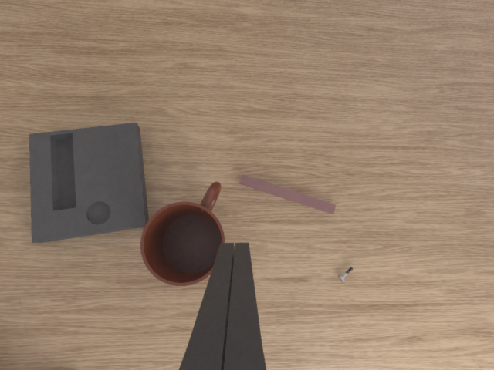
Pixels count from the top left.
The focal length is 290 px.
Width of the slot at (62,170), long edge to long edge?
2.7cm

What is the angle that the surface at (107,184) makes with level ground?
0 degrees

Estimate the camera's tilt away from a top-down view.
13 degrees

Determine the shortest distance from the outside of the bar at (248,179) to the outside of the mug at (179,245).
4.1cm

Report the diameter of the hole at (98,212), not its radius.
2.9cm

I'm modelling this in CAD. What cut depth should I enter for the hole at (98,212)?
0.6cm

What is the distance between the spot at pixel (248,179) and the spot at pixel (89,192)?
19.9cm

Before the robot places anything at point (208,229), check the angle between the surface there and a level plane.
0 degrees

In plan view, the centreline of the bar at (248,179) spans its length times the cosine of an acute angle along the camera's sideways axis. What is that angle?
18 degrees

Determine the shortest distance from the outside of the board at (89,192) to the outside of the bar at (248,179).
12.4cm

